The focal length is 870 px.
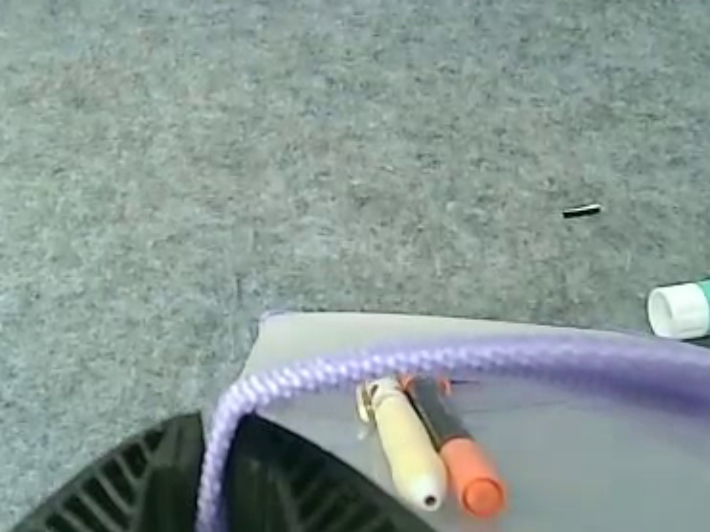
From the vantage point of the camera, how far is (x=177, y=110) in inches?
11.28

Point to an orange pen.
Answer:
[454,446]

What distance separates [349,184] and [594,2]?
11.1 cm

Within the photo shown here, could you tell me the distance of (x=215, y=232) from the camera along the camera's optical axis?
279mm

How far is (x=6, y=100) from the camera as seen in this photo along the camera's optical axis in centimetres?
27.8

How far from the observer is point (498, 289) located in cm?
29.0

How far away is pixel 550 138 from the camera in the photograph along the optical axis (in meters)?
0.306

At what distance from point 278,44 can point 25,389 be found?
14.1 cm

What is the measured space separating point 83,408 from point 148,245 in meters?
0.055

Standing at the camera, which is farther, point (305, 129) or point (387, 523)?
point (305, 129)

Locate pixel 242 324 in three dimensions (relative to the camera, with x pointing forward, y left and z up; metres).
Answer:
(0.273, 0.036, -0.019)

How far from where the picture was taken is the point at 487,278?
29.1 cm

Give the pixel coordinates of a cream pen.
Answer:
[400, 441]

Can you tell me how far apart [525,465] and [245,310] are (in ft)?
0.315

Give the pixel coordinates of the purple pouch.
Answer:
(621, 498)

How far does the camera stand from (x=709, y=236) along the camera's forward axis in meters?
0.305

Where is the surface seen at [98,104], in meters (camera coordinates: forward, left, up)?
(0.283, 0.085, 0.054)

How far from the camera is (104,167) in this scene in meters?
0.278

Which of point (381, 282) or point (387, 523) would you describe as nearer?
point (387, 523)
